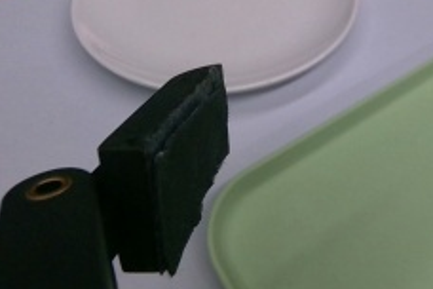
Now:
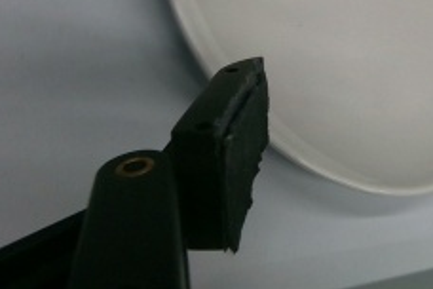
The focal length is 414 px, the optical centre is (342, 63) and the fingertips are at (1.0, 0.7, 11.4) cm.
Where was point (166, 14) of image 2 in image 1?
[105, 72]
